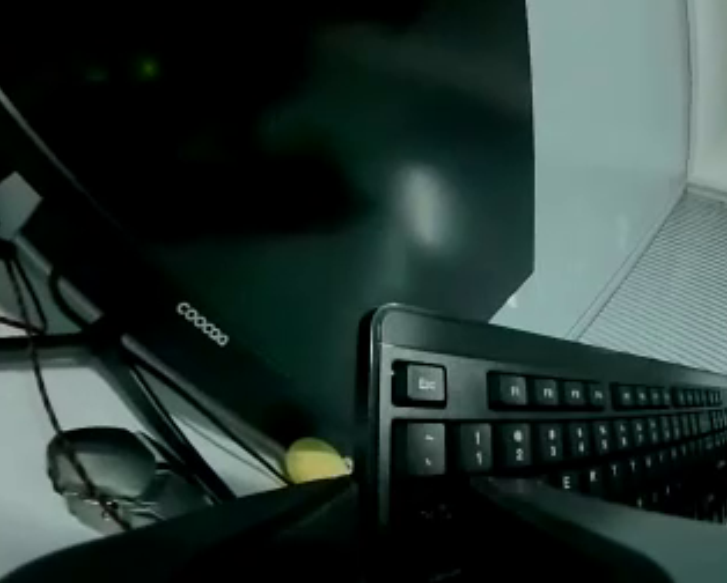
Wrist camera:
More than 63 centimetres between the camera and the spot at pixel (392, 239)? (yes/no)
no
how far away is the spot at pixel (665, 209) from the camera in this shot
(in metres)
1.016 metres from the camera.
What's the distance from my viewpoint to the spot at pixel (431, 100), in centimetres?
It's roughly 24.3 centimetres from the lens.
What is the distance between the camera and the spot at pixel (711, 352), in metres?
Its depth is about 0.646 metres.
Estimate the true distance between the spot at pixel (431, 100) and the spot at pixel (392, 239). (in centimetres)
About 11.4 centimetres, straight-line.
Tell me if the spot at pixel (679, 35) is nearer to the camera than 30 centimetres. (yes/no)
no
